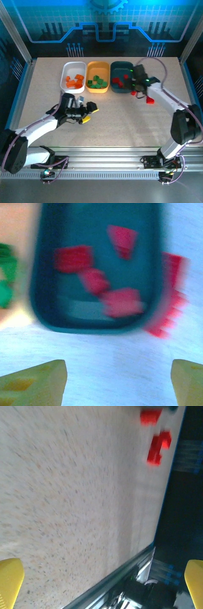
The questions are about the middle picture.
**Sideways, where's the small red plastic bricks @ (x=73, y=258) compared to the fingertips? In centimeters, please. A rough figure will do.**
Estimate: 7 cm to the left.

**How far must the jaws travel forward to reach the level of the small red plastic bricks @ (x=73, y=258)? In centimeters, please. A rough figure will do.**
Looks like 18 cm.

